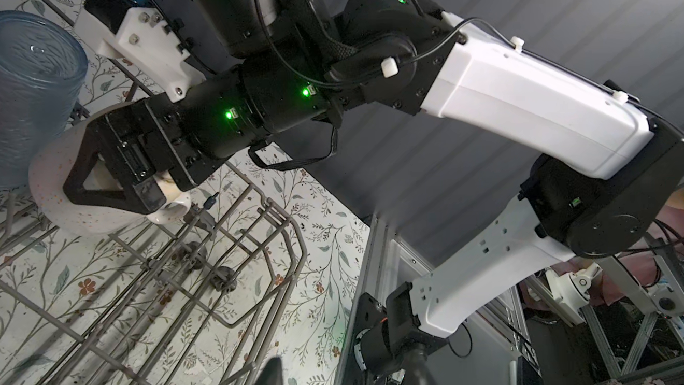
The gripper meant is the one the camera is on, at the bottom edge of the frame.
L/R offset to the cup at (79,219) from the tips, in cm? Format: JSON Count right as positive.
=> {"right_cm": -21.8}
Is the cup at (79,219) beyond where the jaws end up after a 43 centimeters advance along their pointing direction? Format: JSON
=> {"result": false}
